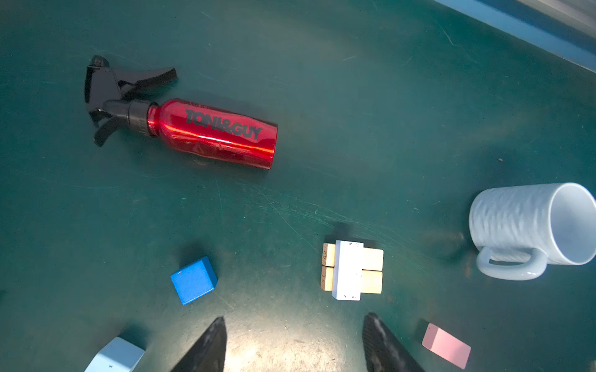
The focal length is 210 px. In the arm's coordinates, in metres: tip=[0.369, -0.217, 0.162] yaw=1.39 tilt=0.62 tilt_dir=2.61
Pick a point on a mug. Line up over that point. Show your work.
Mug: pixel (528, 222)
Going straight down, the gripper lands at: (260, 266)
Error right in the picture ≈ 0.304 m
Error up in the picture ≈ 0.046 m
Picture right, in the arm's axes = (cos(yaw), sin(yaw)) = (cos(1.39), sin(1.39)) = (0.180, 0.984)
Picture up, in the arm's axes = (-sin(yaw), cos(yaw)) = (-0.984, 0.180)
Move = error right × picture right + error up × picture up = 0.304 × (0.180, 0.984) + 0.046 × (-0.984, 0.180) = (0.009, 0.307) m
Goal = tip + move = (0.369, -0.217) + (0.009, 0.307) = (0.378, 0.090) m
Length of the move = √(0.009² + 0.307²) = 0.307 m
Lined up before the move (within 0.02 m)? 0.307 ≥ 0.02, so no
